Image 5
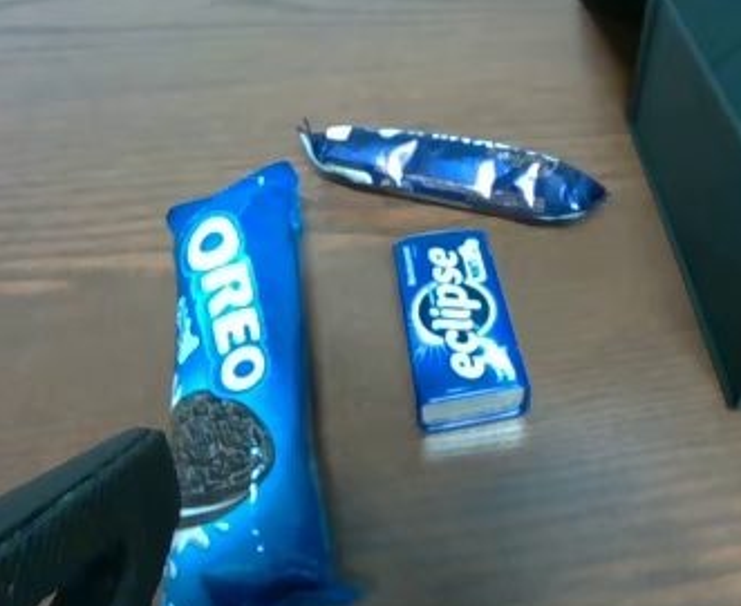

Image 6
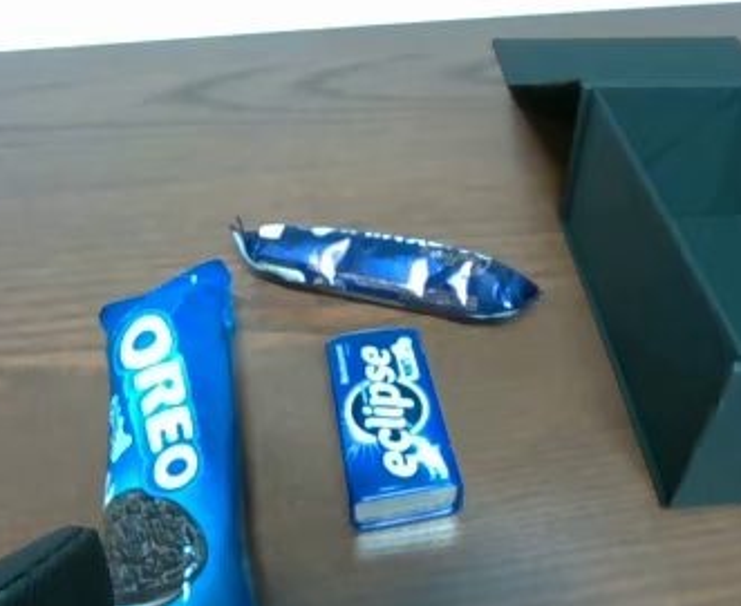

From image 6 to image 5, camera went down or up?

Down

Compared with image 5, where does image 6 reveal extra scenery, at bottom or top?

Top

